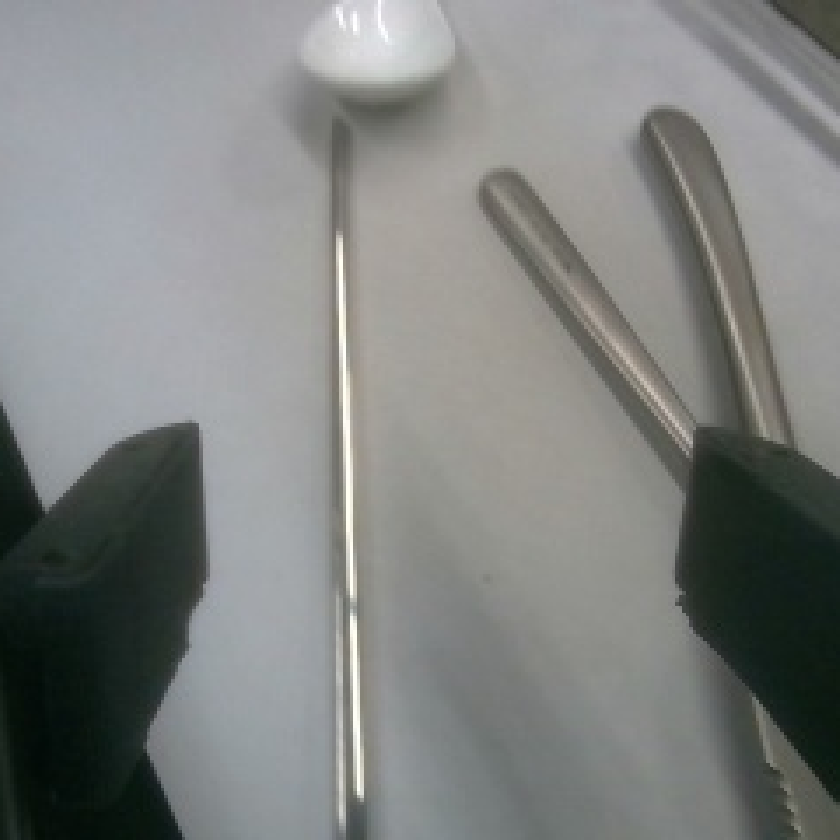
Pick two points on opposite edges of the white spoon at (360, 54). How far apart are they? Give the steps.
Real span ≈ 4.3 cm
Endpoints: (299, 54), (453, 54)
Span in pixels = 453 − 299 = 154 px
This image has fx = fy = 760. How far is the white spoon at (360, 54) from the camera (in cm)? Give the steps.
Distance = focal length × real span ÷ span in pixels = 760 × 4.3 ÷ 154 = 21.2 cm
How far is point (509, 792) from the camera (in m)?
0.145
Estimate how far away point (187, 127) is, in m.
0.219
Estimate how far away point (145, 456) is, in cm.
9.0
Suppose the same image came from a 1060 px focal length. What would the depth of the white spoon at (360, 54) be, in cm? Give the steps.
Distance = focal length × real span ÷ span in pixels = 1060 × 4.3 ÷ 154 = 29.6 cm
